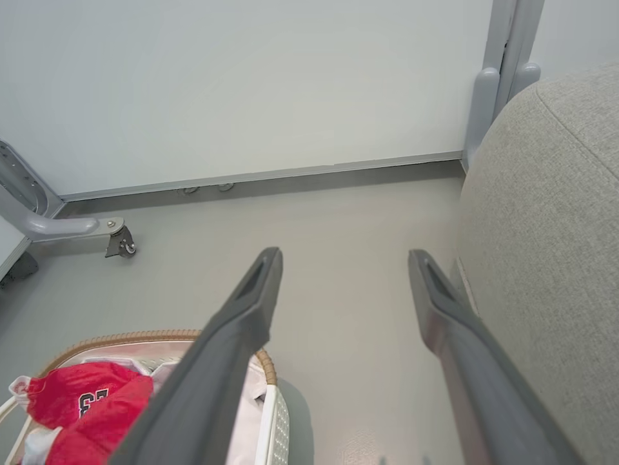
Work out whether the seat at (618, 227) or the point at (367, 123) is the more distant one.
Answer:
the point at (367, 123)
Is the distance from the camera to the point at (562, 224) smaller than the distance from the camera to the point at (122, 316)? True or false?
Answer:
true
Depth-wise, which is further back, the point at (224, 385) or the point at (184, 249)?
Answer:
the point at (184, 249)
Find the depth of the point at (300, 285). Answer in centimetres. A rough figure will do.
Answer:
roughly 56 cm
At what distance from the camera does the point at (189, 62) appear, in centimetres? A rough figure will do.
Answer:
roughly 54 cm
